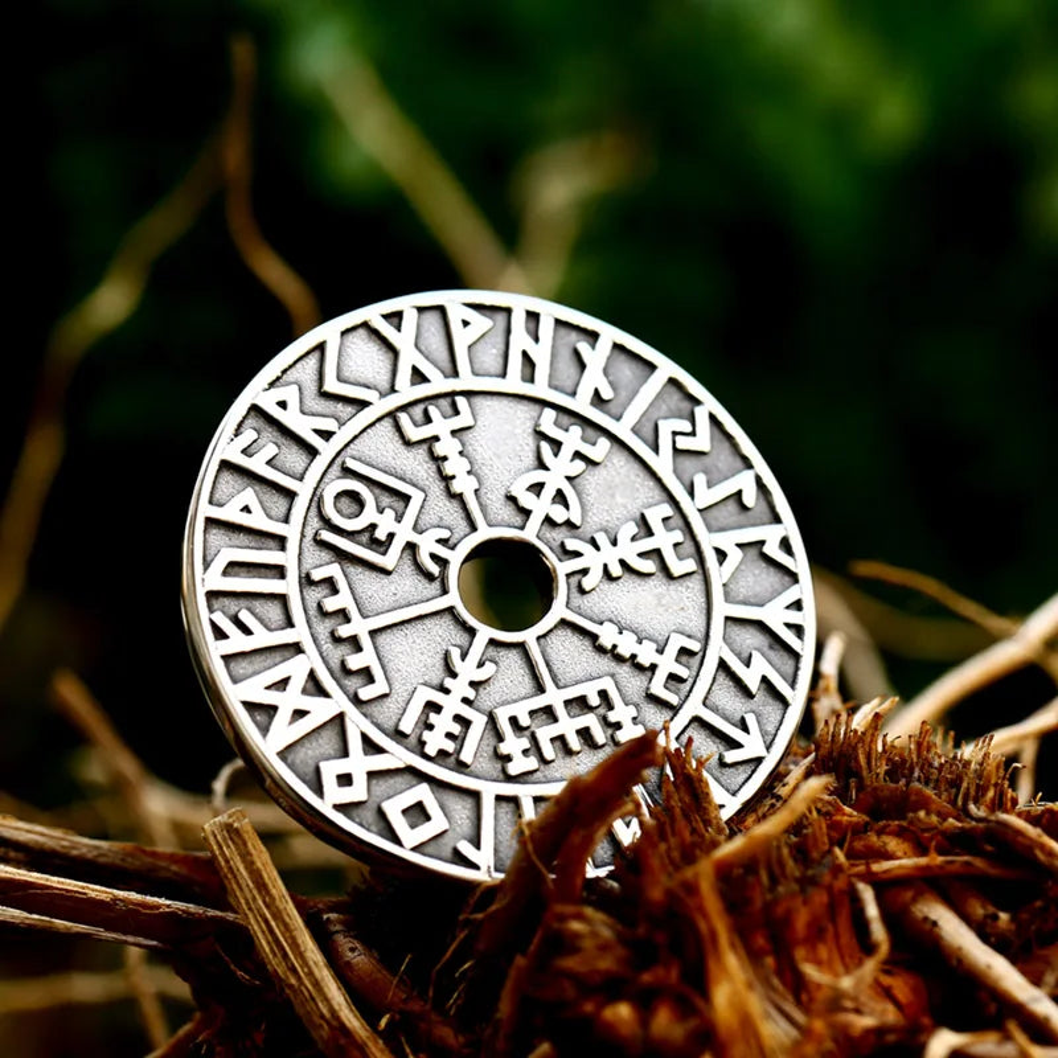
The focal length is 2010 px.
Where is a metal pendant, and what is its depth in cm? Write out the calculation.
Position in the image: (448, 503)
Opposite edges: (189, 561), (808, 587)
Size in pixels = √((808 - 189)² + (587 - 561)²) = 620 px
True size ≈ 3.9 cm
Distance from the camera = focal length · true size / size in pixels = 2010 · 3.9 / 620 = 12.6 cm
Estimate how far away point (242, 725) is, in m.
0.118
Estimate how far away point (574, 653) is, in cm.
12.7
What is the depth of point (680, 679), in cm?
12.8
